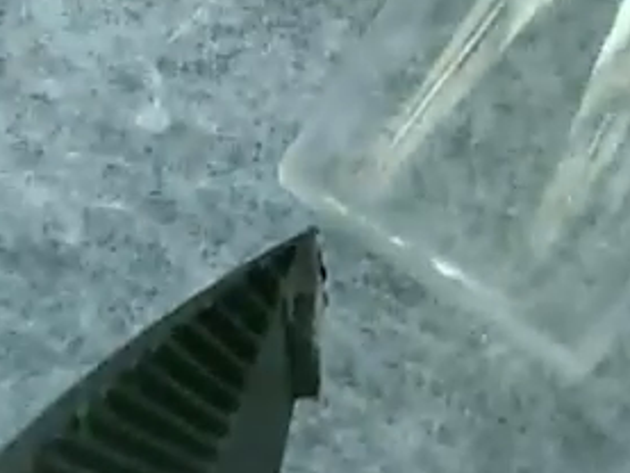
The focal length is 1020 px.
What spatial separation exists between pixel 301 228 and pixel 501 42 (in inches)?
1.47

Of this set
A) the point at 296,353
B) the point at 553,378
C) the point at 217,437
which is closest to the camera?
the point at 217,437

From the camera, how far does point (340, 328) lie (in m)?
0.14

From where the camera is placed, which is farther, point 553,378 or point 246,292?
point 553,378

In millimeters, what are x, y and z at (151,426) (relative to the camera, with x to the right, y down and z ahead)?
(-14, 17, 94)

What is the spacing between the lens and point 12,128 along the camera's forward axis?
143mm

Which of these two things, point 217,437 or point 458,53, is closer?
point 217,437

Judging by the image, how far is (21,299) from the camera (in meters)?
0.14

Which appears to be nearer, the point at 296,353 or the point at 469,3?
the point at 296,353

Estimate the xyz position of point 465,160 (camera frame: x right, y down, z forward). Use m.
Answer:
(0.020, -0.010, 0.137)

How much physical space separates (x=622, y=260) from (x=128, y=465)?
2.91 inches

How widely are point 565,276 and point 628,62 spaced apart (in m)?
0.03

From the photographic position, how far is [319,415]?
140 millimetres

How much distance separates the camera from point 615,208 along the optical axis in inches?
5.33

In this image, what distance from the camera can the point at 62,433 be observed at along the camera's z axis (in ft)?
0.30

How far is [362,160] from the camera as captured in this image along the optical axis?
0.456 ft

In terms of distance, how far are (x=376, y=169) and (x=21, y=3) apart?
0.06 metres

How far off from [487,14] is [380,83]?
0.02 meters

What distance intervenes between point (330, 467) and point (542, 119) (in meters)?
0.05

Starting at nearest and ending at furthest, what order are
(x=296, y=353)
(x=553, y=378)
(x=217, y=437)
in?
(x=217, y=437) → (x=296, y=353) → (x=553, y=378)

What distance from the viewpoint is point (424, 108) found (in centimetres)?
13.8

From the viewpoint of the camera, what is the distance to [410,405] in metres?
0.14

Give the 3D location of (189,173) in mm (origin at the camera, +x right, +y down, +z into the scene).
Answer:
(-17, -9, 141)
